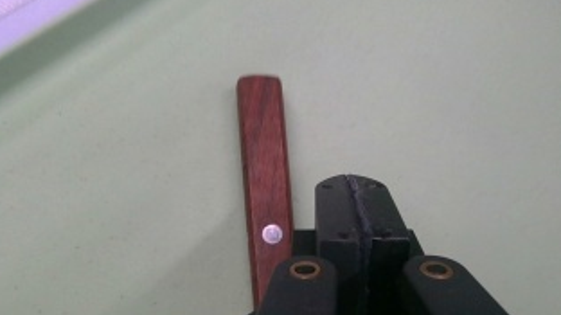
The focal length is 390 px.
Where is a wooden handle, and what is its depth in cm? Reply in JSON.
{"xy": [263, 168], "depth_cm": 13.3}
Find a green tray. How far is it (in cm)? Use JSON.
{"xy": [509, 96], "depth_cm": 17.4}
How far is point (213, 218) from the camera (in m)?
0.130
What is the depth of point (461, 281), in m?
0.071
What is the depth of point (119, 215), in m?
0.126
